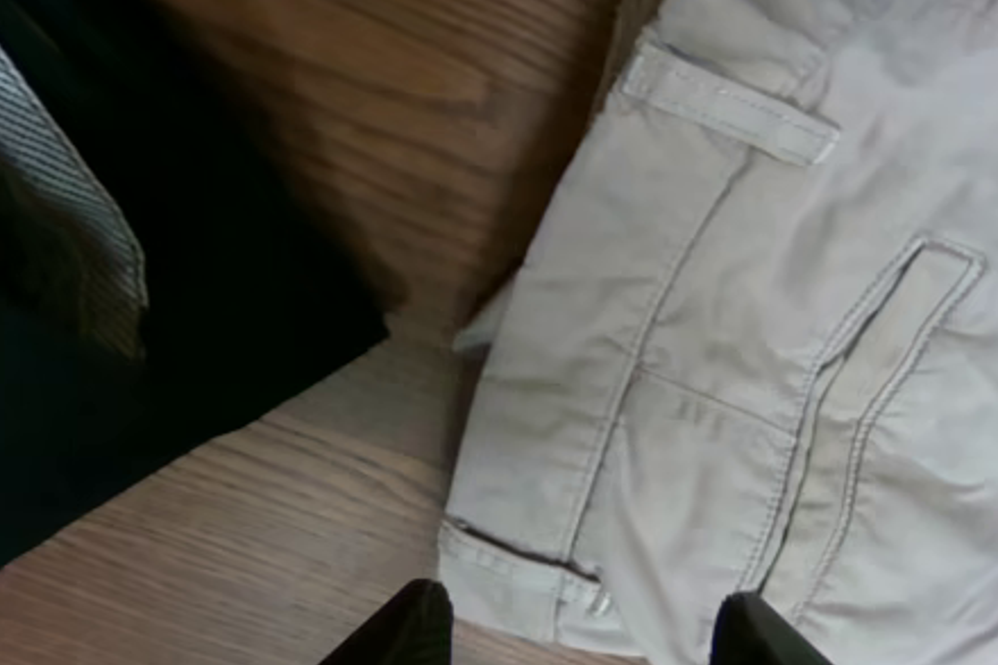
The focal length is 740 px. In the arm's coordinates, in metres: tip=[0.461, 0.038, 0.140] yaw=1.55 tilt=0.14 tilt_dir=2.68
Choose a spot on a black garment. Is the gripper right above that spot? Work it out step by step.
Black garment: pixel (19, 423)
Going straight down, the gripper lands at: (560, 355)
Offset right in the picture ≈ -0.131 m
Offset up in the picture ≈ -0.011 m
Picture right, in the arm's axes = (cos(yaw), sin(yaw)) = (cos(1.55), sin(1.55)) = (0.021, 1.000)
Picture up, in the arm's axes = (-sin(yaw), cos(yaw)) = (-1.000, 0.021)
Move = offset right × picture right + offset up × picture up = -0.131 × (0.021, 1.000) + (-0.011) × (-1.000, 0.021) = (0.008, -0.131) m
Target = tip + move = (0.461, 0.038) + (0.008, -0.131) = (0.469, -0.093) m
Length of the move = √(0.008² + (-0.131)²) = 0.131 m
Lined up (within 0.02 m)? 0.131 ≥ 0.02, so no
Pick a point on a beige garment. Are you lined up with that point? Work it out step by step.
Beige garment: pixel (894, 386)
Going straight down, the gripper lands at: (560, 355)
Offset right in the picture ≈ 0.095 m
Offset up in the picture ≈ -0.012 m
Picture right, in the arm's axes = (cos(yaw), sin(yaw)) = (cos(1.55), sin(1.55)) = (0.021, 1.000)
Picture up, in the arm's axes = (-sin(yaw), cos(yaw)) = (-1.000, 0.021)
Move = offset right × picture right + offset up × picture up = 0.095 × (0.021, 1.000) + (-0.012) × (-1.000, 0.021) = (0.014, 0.095) m
Target = tip + move = (0.461, 0.038) + (0.014, 0.095) = (0.475, 0.133) m
Length of the move = √(0.014² + 0.095²) = 0.096 m
Lined up (within 0.02 m)? 0.096 ≥ 0.02, so no
